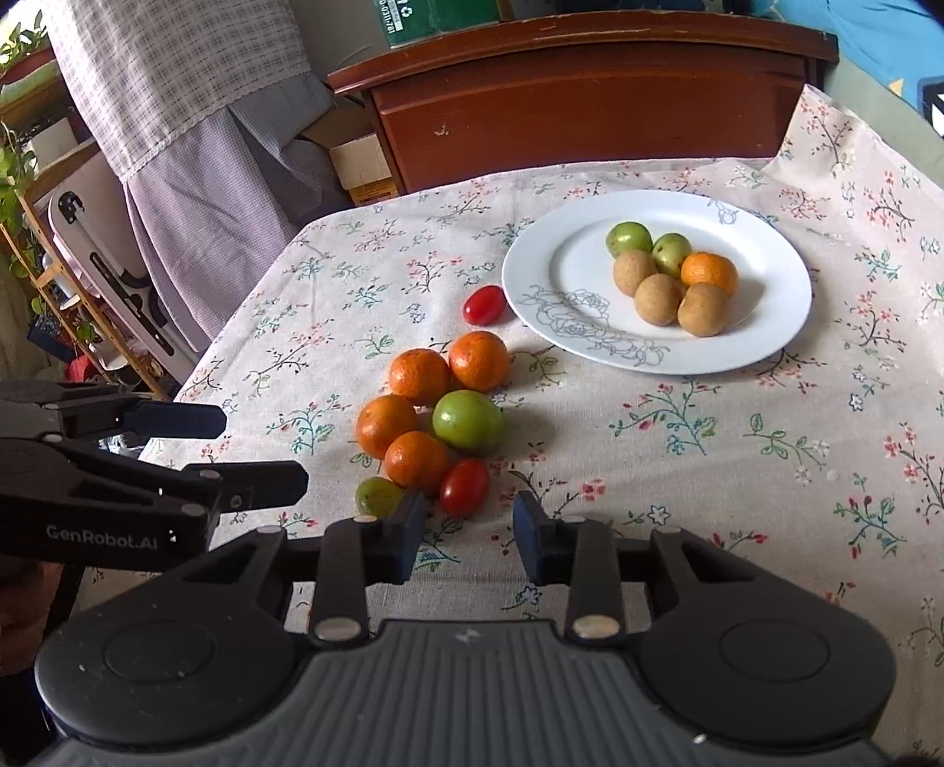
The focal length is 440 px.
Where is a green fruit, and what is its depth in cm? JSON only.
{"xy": [466, 422], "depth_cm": 19.5}
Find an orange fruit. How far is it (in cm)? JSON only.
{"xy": [479, 360], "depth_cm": 22.2}
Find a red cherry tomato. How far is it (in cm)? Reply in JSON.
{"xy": [464, 488], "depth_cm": 18.1}
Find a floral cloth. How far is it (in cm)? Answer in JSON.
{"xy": [804, 462], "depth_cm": 15.4}
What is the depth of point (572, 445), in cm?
20.0
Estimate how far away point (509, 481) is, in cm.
19.5
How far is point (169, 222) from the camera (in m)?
0.53
